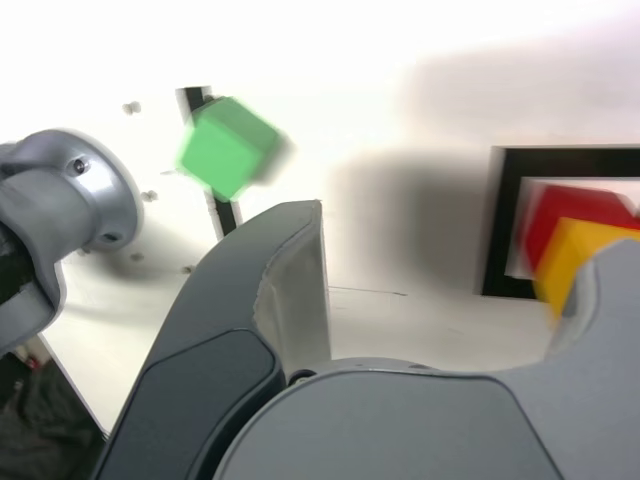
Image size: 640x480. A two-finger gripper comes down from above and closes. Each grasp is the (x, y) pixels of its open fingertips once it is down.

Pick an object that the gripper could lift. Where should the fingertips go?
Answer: [[196, 112], [281, 173]]

